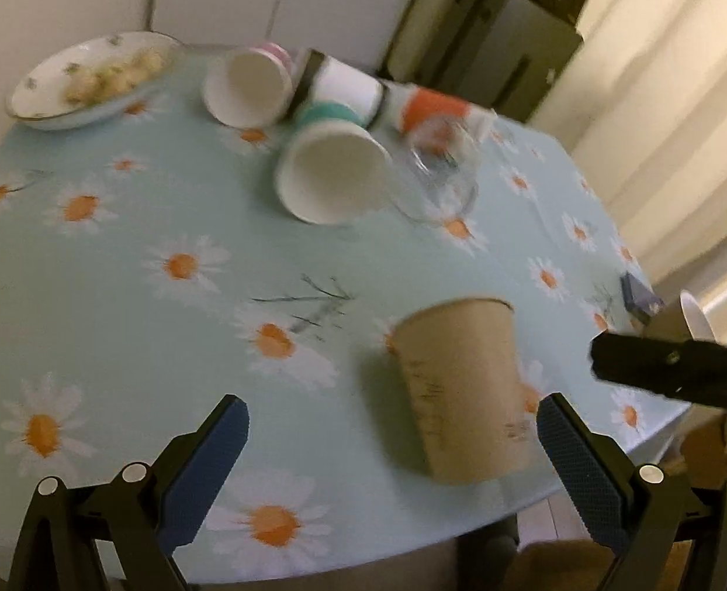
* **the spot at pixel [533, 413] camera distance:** 22.1 centimeters
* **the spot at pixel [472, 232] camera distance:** 30.4 centimeters
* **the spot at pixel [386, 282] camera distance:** 24.3 centimeters
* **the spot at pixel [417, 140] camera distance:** 26.5 centimeters
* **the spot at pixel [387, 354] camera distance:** 21.3 centimeters
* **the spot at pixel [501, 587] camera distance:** 36.3 centimeters
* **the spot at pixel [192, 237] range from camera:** 21.3 centimeters
